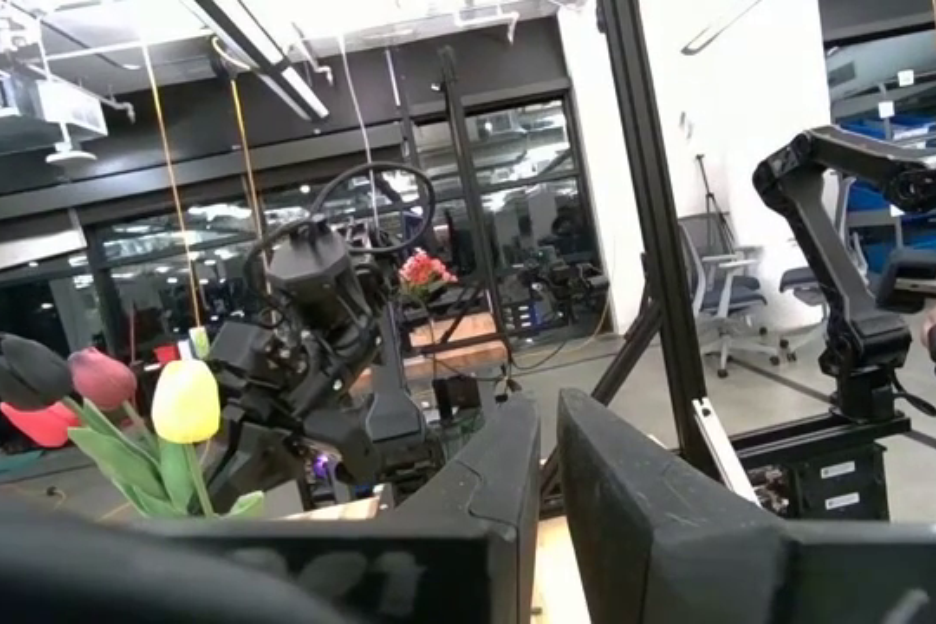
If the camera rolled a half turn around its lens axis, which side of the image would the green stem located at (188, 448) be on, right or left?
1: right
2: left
1
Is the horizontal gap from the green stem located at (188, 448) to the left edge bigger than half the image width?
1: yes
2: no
2
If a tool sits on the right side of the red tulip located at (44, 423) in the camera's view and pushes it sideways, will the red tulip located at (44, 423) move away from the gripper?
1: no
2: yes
2
